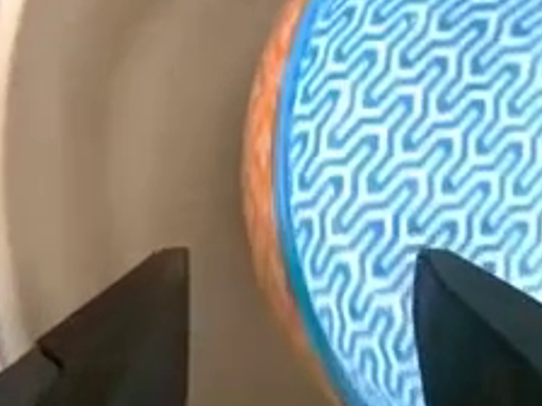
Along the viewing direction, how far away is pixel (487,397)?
about 8.4 cm
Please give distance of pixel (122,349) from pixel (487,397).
about 3.8 cm
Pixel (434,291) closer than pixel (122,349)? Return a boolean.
false
